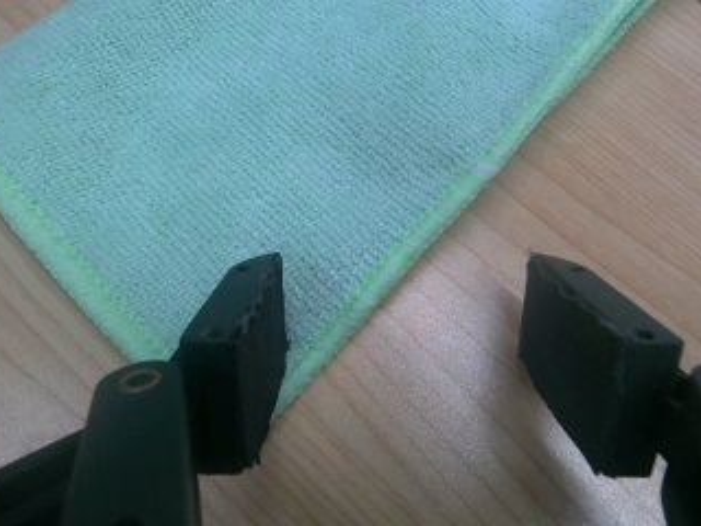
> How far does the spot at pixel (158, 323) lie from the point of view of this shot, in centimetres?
about 9.7 centimetres
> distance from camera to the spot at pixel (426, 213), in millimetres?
about 117 millimetres
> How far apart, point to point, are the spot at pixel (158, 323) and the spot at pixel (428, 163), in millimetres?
about 74 millimetres
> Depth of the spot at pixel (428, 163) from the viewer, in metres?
about 0.121 metres
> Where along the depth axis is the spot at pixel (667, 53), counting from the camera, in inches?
about 5.4 inches
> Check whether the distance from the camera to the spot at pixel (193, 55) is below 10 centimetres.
no
